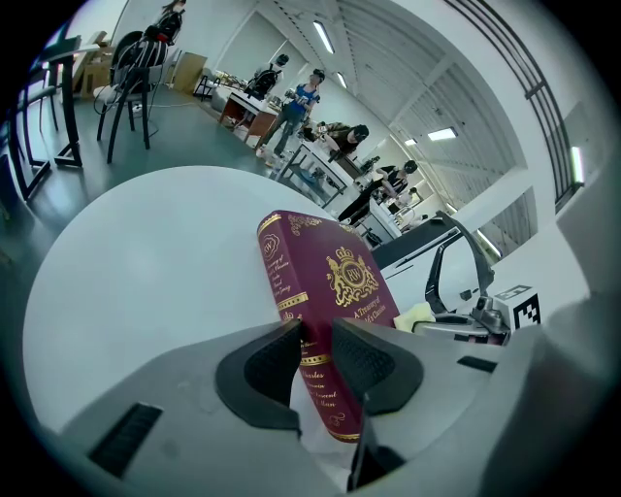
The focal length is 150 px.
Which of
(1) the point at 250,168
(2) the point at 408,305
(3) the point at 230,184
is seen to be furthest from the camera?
(1) the point at 250,168

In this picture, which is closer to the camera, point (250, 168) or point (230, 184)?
point (230, 184)

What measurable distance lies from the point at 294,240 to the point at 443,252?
1141 millimetres

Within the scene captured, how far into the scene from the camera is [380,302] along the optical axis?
14.8 centimetres

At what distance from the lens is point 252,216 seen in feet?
0.574

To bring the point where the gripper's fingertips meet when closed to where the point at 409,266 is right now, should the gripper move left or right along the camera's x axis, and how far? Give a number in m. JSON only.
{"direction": "right", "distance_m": 0.703}

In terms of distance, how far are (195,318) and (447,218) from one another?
1.432m

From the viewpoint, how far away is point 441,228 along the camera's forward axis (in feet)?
2.996

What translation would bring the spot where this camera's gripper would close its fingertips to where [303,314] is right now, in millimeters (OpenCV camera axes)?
(-16, -3, -5)

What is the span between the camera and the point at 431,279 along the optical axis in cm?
80.8

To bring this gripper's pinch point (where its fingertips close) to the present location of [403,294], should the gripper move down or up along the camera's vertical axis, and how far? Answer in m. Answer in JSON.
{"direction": "down", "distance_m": 0.295}

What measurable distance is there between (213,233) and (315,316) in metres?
0.125

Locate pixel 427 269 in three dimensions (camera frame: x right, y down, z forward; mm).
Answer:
(783, 150, 857)

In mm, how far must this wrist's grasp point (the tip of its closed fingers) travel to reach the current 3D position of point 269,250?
70

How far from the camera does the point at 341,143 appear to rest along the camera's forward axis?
1562 mm

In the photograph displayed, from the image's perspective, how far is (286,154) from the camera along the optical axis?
292.8 cm

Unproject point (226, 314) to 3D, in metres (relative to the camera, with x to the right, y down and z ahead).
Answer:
(-0.072, 0.056, 0.105)

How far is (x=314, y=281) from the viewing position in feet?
0.380

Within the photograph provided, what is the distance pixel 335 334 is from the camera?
0.309ft

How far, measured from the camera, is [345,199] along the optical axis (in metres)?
3.658

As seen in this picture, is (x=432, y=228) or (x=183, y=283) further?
(x=432, y=228)

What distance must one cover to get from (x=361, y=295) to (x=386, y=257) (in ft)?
4.035

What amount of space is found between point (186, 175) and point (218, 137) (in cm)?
189.1

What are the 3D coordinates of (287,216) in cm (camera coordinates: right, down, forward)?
(-2.3, -2.8, 12.9)

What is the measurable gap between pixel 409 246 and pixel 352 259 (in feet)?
3.929

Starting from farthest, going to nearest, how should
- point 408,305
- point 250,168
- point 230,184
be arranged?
1. point 250,168
2. point 408,305
3. point 230,184

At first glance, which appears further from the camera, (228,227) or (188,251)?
(228,227)
